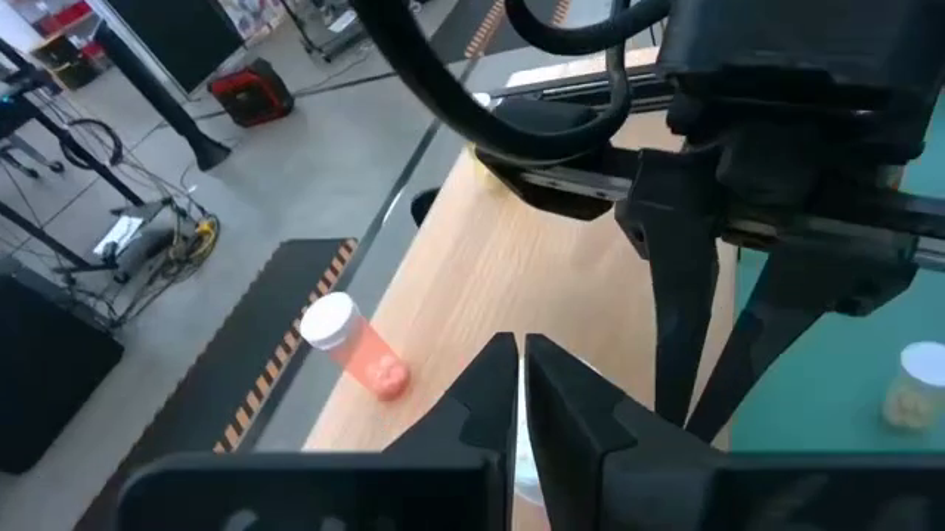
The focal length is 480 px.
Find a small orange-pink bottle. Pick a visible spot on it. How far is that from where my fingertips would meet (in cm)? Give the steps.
Where the fingertips would meet: pixel (521, 353), depth ≈ 11.0 cm
Small orange-pink bottle: pixel (356, 341), depth ≈ 21.4 cm
Ahead = object depth − fingertip depth = 21.4 − 11.0 = 10.4 cm
Right of the fingertips ≈ -6.4 cm
Down from the fingertips ≈ 1.3 cm
Distance = √(ahead² + right² + down²) = √(10.4² + (-6.4)² + 1.3²) = 12.3 cm
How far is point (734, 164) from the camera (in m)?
0.129
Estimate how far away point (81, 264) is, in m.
2.774
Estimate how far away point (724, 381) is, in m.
0.135
